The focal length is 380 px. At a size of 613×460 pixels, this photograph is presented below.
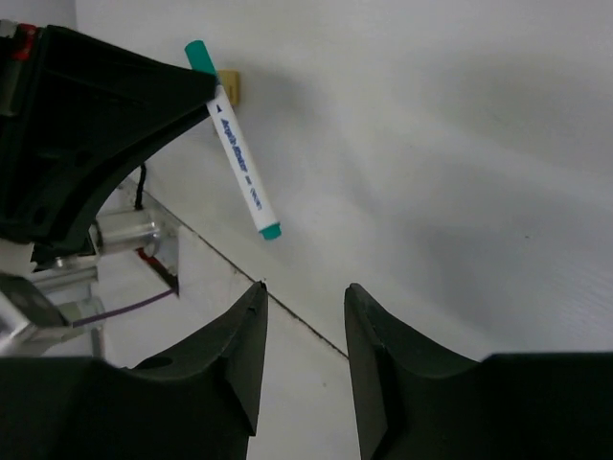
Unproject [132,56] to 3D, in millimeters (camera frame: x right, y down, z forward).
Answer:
(-94, -93, 195)

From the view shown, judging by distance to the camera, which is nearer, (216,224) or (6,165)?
(6,165)

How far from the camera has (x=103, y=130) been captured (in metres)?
0.19

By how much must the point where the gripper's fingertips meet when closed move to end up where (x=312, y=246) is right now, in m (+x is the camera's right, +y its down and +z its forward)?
(0.002, -0.010, 0.199)

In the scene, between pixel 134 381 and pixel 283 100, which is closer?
pixel 134 381

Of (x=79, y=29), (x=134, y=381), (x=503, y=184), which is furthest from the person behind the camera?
(x=79, y=29)

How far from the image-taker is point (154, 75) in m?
0.20

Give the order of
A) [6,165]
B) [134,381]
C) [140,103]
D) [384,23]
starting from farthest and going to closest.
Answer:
[384,23] > [140,103] > [6,165] > [134,381]

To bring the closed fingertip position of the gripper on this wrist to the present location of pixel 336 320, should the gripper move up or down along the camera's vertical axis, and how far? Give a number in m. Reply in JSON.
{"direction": "down", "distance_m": 0.057}

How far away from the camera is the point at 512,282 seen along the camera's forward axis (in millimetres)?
232

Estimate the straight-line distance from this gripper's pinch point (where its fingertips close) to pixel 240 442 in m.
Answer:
0.07

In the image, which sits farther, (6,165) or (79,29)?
(79,29)

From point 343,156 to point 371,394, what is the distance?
0.24 metres

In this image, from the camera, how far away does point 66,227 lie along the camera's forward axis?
19.9cm

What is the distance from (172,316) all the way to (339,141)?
1.417 ft

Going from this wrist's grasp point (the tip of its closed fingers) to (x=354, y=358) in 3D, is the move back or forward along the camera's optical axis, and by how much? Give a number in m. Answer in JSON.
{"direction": "back", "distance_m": 0.031}

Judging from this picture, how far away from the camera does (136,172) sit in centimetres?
57.3

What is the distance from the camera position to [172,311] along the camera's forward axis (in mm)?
590

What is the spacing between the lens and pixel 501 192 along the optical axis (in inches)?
8.87

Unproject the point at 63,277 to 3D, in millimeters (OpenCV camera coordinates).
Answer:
(-514, 88, 768)

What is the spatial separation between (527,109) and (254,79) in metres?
0.24

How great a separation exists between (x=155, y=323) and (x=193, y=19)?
485 mm

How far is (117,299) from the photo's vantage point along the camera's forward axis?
0.78 metres

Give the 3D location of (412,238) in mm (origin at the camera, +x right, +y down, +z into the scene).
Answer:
(72, 3, 274)

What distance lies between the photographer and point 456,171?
0.24 meters

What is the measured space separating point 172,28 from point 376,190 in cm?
32.7

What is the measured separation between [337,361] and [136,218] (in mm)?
367
